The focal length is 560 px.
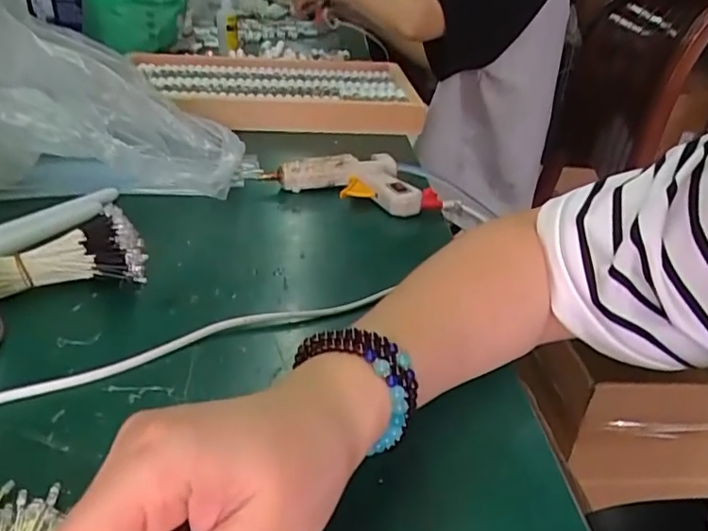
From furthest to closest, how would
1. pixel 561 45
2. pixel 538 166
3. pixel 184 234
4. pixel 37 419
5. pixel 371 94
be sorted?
pixel 538 166
pixel 561 45
pixel 371 94
pixel 184 234
pixel 37 419

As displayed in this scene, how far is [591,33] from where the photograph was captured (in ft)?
3.978

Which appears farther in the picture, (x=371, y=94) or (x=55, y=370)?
(x=371, y=94)

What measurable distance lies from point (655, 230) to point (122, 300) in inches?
12.61

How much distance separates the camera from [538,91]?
3.341 ft

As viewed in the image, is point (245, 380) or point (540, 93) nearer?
point (245, 380)

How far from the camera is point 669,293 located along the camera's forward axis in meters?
0.269

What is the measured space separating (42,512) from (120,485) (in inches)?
4.28

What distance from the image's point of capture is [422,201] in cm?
51.1

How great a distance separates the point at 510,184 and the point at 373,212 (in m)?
0.620

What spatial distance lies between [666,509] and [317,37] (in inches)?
46.54

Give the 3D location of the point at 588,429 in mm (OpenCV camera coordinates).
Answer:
(345, 241, 832)

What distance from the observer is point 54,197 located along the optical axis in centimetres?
51.1

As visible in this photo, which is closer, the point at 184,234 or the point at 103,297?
the point at 103,297

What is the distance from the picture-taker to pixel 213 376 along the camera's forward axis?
0.317m

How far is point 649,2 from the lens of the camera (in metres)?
1.144

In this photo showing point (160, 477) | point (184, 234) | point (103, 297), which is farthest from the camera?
point (184, 234)

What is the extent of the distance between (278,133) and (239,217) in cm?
24.1

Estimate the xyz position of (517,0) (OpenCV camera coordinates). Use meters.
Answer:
(0.257, -0.416, 0.886)

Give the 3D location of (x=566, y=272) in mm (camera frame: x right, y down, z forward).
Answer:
(115, 4, 305)

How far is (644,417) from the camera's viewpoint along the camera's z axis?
81.9 centimetres

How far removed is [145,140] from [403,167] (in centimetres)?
24.8

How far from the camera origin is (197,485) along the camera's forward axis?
6.21 inches
